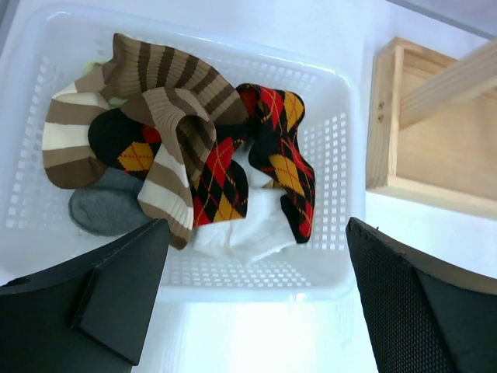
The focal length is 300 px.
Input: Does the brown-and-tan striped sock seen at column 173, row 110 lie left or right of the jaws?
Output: Confirmed: left.
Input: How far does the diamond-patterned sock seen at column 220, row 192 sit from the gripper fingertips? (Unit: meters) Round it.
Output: Looks like 0.16 meters.
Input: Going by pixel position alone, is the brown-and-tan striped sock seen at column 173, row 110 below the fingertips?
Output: No.
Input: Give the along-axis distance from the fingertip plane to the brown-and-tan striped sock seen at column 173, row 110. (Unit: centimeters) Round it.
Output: About 14 centimeters, forward only.
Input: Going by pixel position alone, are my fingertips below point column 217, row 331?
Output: No.
